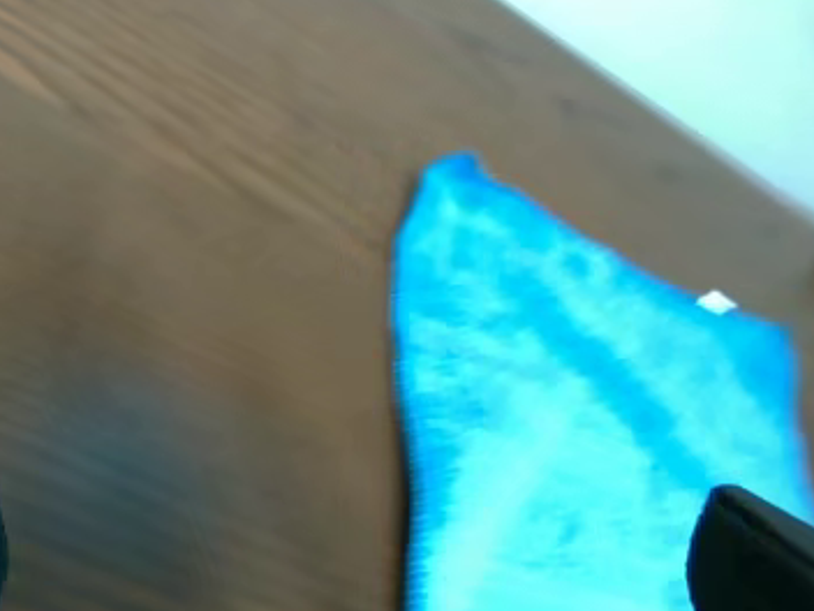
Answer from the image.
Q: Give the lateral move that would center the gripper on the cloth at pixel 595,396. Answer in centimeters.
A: Right: 12.6 centimeters.
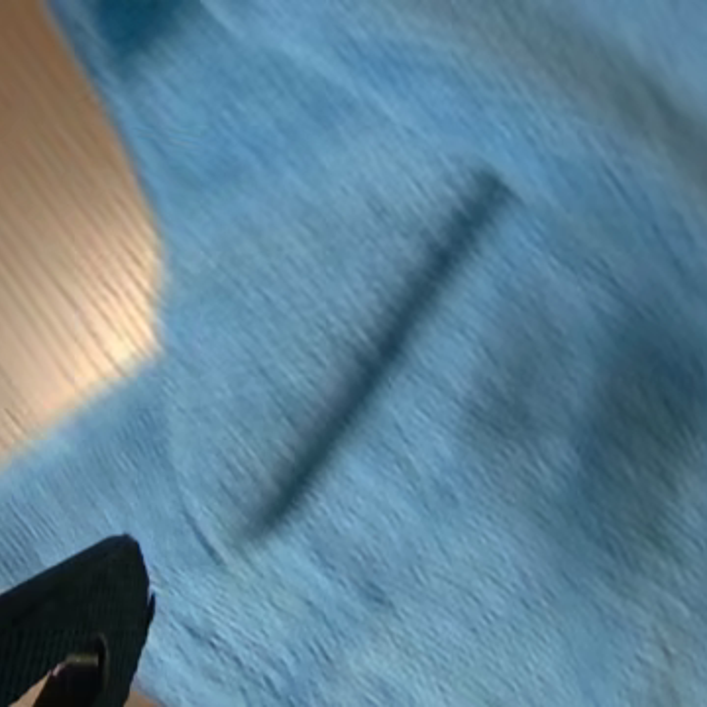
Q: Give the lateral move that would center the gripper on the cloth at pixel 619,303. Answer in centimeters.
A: Right: 4.3 centimeters.
